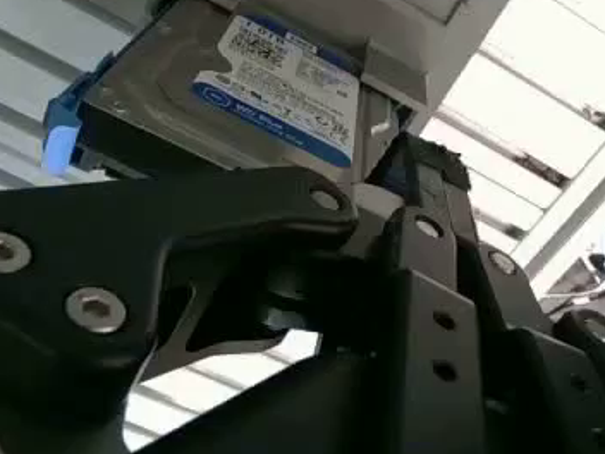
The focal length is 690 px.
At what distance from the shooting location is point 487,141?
355mm

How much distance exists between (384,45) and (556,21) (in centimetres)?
8.4

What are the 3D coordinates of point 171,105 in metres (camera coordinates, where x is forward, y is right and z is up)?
(0.209, -0.039, 0.036)

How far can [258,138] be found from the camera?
0.717ft

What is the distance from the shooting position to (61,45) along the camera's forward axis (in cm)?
35.2

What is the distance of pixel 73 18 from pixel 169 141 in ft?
0.595

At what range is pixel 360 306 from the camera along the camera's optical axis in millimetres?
111

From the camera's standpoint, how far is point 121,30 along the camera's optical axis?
34.4 centimetres

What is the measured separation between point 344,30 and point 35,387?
27.3 centimetres

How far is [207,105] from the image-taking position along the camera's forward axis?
0.719ft

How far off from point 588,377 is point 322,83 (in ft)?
0.669

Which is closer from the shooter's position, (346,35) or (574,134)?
(346,35)

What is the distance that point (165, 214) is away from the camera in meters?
0.094

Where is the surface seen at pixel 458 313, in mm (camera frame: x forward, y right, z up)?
(96, 22, -12)

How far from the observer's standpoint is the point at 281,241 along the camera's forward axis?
105mm

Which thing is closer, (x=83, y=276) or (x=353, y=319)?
(x=83, y=276)

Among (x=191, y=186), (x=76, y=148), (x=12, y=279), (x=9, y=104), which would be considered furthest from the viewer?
(x=9, y=104)

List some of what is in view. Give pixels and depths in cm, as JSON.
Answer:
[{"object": "disk", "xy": [267, 86], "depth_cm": 25.1}]
